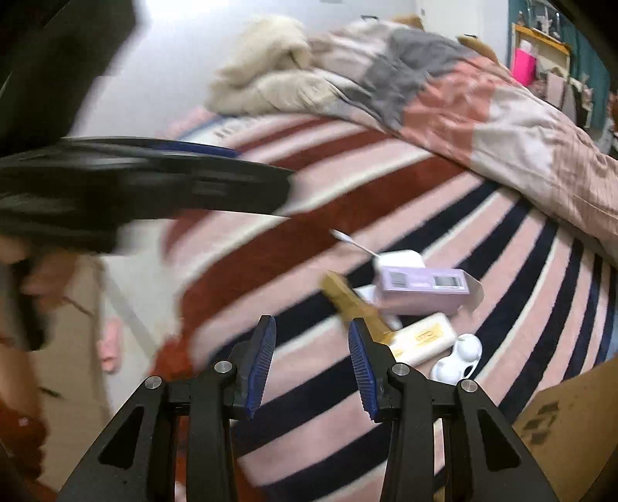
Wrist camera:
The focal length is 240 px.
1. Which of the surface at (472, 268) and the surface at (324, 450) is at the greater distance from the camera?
surface at (472, 268)
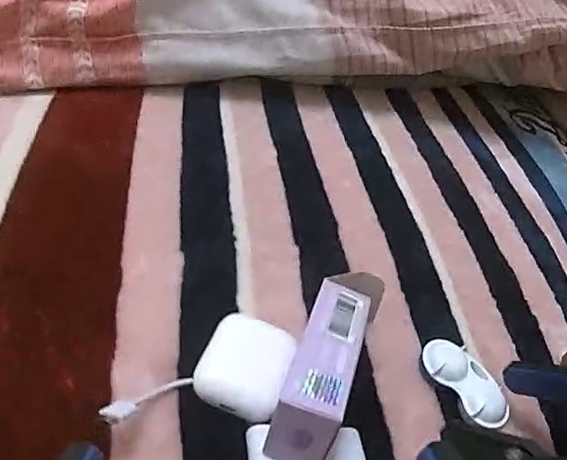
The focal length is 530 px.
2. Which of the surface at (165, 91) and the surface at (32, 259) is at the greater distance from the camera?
surface at (165, 91)
